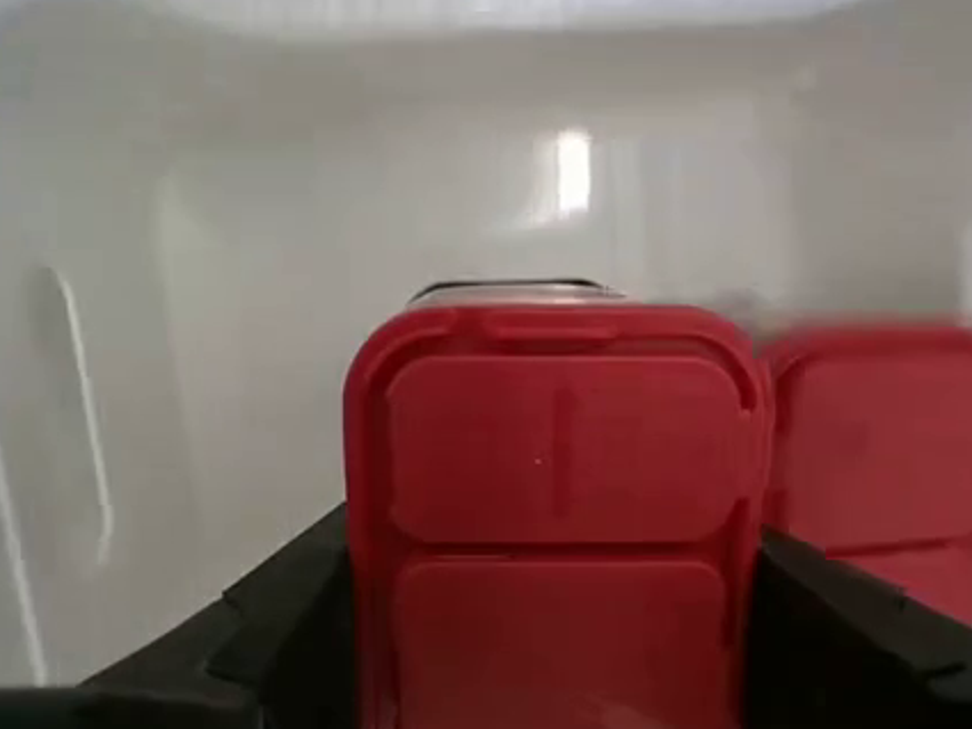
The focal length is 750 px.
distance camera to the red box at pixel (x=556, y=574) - 81 mm.
